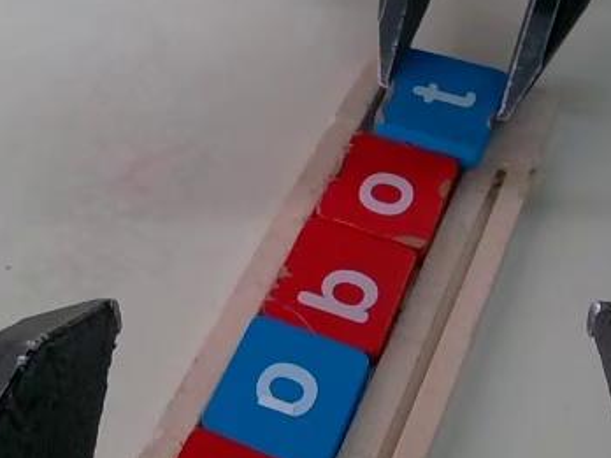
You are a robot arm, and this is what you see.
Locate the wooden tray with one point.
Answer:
(432, 427)
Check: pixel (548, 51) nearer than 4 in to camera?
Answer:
Nope.
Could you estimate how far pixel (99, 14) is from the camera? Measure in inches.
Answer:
9.8 in.
